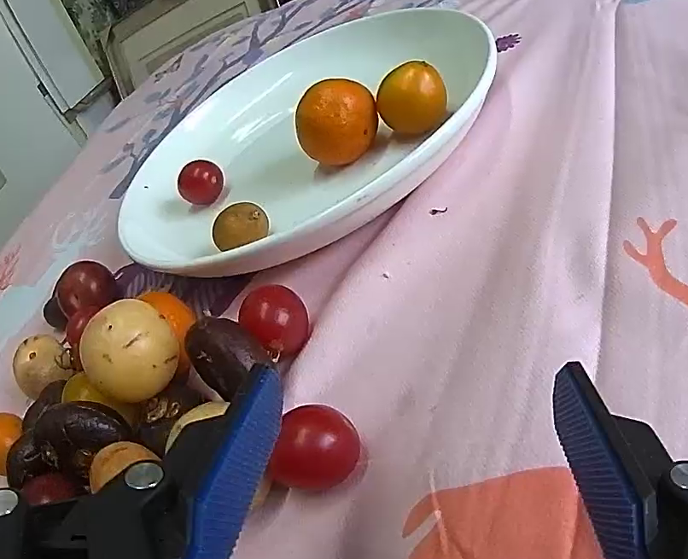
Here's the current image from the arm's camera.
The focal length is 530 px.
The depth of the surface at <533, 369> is 15.7 cm.
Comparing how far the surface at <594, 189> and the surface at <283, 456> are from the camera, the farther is the surface at <594, 189>.
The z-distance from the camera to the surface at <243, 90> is 40.0 cm.
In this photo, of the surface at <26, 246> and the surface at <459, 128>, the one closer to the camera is the surface at <459, 128>.
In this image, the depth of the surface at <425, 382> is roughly 17.5 cm.
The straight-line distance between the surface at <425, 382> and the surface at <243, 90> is 31.2 cm.
